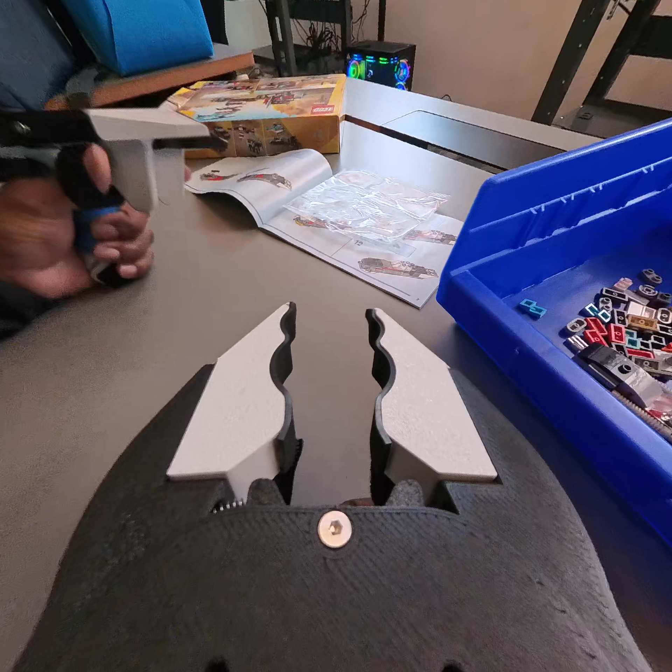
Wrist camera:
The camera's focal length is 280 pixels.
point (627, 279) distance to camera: 22.3 centimetres
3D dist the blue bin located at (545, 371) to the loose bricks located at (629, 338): 11.3 centimetres
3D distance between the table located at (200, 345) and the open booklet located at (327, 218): 18.9 centimetres
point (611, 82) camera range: 140.3 centimetres
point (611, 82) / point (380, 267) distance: 212.4 centimetres
